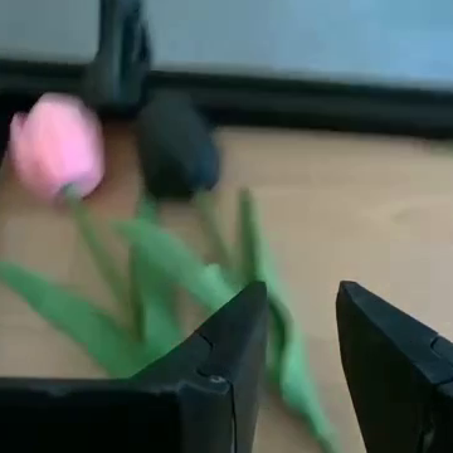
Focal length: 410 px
If a reach ended at the dark-headed tulip at column 175, row 149 instead of the pink-headed tulip at column 59, row 145, which way must the arm go to fix it, right or left? Answer in JSON.

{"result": "left"}

Would a gripper entering from the right border of the photo reach the pink-headed tulip at column 59, row 145 sooner than one entering from the left border? Answer in JSON.

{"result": "no"}

